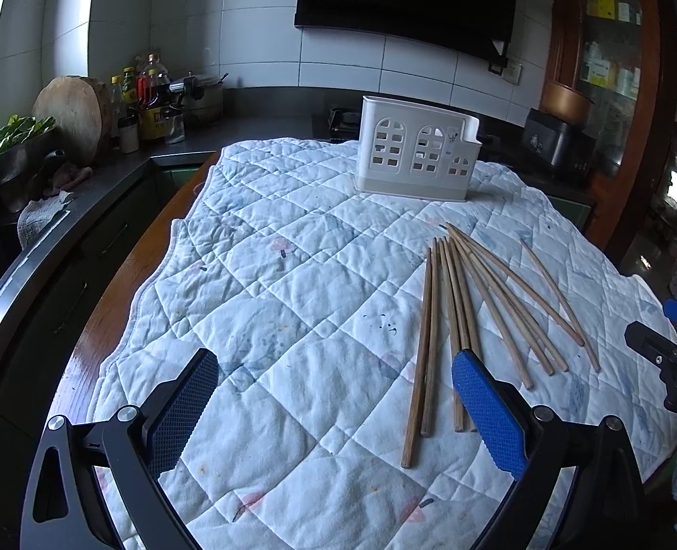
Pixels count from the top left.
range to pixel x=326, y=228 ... 34.2 centimeters
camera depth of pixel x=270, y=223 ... 34.7 centimeters
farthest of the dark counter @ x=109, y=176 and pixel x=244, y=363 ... the dark counter @ x=109, y=176
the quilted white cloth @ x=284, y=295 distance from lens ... 25.6 centimeters
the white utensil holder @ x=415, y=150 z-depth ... 39.2 centimeters
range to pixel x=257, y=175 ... 46.0 centimeters
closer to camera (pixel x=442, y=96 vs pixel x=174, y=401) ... pixel x=174, y=401
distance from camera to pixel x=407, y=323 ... 23.9 centimeters
